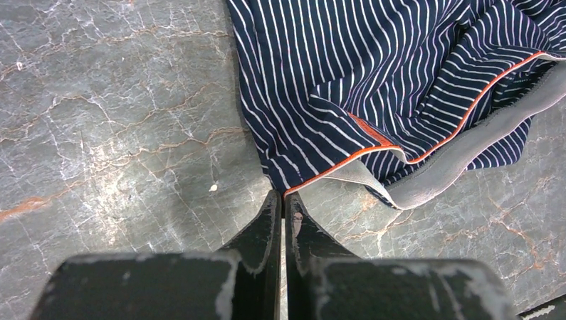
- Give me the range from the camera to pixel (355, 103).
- 19.1 centimeters
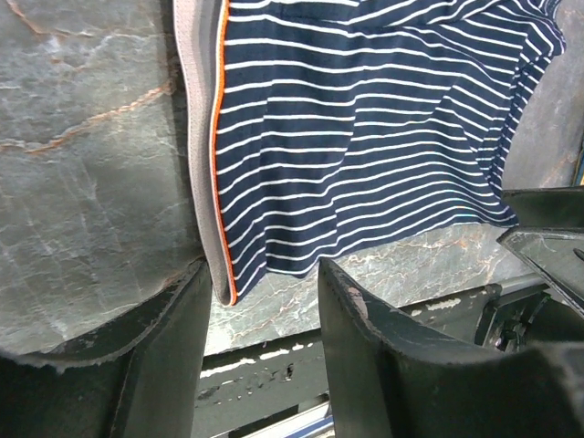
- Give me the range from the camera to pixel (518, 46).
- 23.4 centimeters
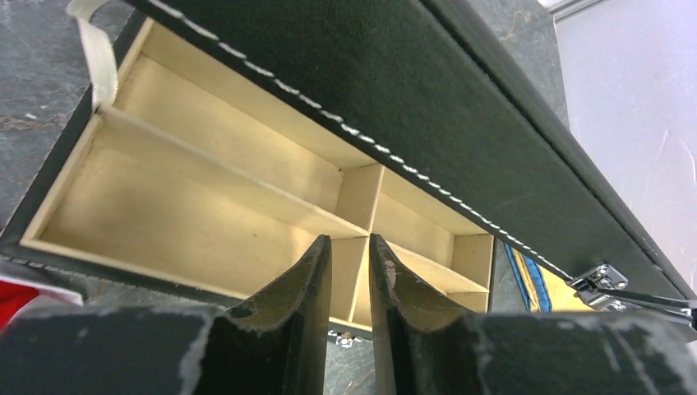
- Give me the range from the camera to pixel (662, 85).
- 61.6 centimeters
